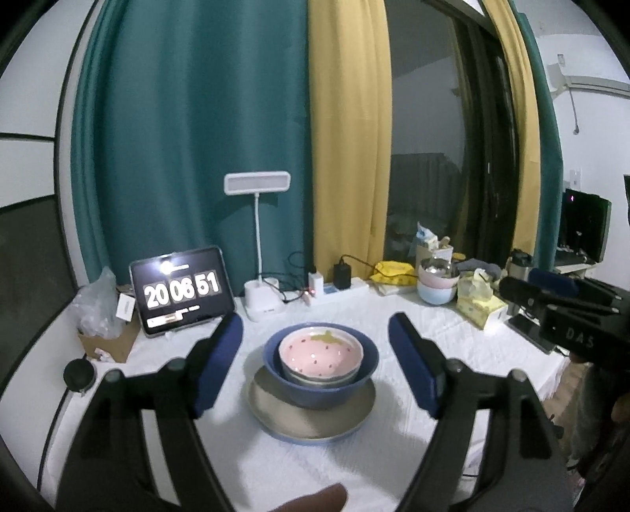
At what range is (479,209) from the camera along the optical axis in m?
1.092

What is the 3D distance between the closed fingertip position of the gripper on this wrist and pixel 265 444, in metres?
0.275

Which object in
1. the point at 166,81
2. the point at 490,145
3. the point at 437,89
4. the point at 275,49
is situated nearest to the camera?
the point at 166,81

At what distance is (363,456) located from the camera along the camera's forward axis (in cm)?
23.7

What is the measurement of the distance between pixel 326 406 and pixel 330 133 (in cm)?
57.9

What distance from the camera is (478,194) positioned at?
1.088 m

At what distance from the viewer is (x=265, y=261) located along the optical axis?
64.5 centimetres

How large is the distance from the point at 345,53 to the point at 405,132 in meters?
0.697

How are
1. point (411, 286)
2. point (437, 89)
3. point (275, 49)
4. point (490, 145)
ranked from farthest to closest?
point (437, 89) → point (490, 145) → point (411, 286) → point (275, 49)

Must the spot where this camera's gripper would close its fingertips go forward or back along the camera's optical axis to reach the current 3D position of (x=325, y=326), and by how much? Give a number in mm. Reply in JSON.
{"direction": "forward", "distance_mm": 265}

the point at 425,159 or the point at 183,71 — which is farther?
the point at 425,159

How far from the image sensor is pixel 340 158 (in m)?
0.574

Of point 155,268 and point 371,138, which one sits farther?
point 371,138

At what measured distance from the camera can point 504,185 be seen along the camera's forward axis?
942mm

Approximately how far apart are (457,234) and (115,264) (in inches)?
67.84

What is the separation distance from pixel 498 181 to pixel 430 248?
754 mm

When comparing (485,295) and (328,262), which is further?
(328,262)

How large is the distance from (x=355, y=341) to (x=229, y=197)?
44.3 cm

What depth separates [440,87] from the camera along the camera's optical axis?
3.340ft

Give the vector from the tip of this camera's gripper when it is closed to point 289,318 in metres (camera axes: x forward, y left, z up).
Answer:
(0.459, 0.058, -0.125)

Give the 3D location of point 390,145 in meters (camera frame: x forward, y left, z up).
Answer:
(0.608, -0.217, 0.307)

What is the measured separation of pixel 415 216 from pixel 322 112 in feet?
2.836

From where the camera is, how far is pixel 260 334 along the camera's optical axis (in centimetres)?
52.1

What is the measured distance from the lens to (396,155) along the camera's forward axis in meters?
1.054

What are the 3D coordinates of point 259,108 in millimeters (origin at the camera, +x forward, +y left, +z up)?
(519, 136, 368)

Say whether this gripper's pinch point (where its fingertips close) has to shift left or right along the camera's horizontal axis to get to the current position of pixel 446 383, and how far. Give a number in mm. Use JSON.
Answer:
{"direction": "right", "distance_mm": 48}

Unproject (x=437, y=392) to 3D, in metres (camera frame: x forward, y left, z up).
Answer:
(0.066, -0.044, -0.048)
